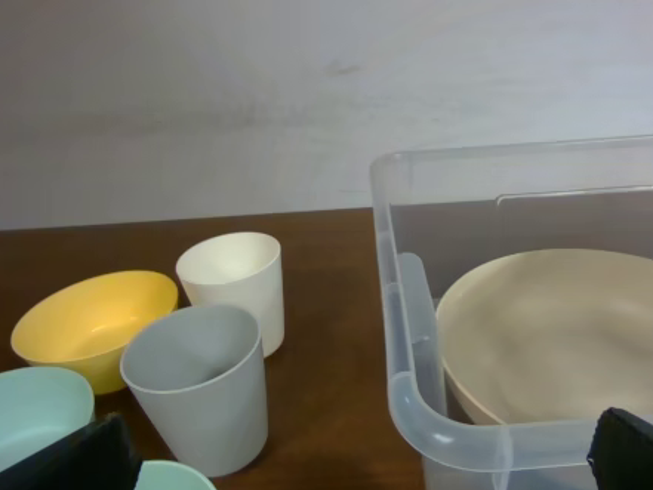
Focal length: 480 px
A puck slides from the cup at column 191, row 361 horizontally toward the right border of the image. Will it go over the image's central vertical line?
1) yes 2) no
1
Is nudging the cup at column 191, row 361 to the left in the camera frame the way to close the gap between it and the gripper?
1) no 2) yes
1
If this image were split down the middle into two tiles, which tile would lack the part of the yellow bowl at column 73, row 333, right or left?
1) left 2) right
2
